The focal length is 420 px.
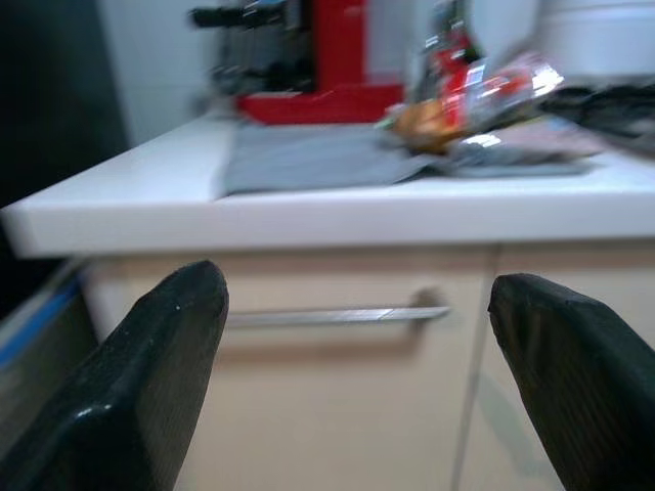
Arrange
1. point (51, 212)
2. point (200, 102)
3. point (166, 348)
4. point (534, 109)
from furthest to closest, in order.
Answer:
point (200, 102) > point (534, 109) > point (51, 212) > point (166, 348)

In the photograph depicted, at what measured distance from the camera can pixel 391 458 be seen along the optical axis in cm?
41.9

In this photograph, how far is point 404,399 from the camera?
1.255 feet

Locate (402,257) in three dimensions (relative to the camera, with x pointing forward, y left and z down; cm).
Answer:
(31.8, -5.7, 0.8)

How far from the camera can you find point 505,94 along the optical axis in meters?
0.350

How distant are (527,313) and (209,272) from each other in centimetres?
6.8

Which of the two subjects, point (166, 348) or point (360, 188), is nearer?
point (166, 348)

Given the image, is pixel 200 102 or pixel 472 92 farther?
pixel 200 102

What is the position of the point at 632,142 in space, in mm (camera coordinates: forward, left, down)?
(379, -283, -96)

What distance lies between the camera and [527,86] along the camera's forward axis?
35.2cm

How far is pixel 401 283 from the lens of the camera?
12.85 inches

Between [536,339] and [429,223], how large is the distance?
8.80 inches

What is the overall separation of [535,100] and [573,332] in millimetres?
348

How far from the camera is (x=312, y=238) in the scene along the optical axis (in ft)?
0.987

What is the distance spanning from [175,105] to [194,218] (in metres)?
0.648

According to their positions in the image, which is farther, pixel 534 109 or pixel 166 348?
pixel 534 109

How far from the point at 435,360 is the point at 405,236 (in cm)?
12.8

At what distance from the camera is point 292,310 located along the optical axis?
0.330 m

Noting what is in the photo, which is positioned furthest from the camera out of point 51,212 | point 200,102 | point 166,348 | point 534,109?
point 200,102

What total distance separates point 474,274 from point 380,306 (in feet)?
0.258

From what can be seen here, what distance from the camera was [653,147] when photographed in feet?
1.169

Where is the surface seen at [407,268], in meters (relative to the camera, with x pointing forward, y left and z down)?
(0.321, -0.062, 0.017)

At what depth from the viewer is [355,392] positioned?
37.5 centimetres
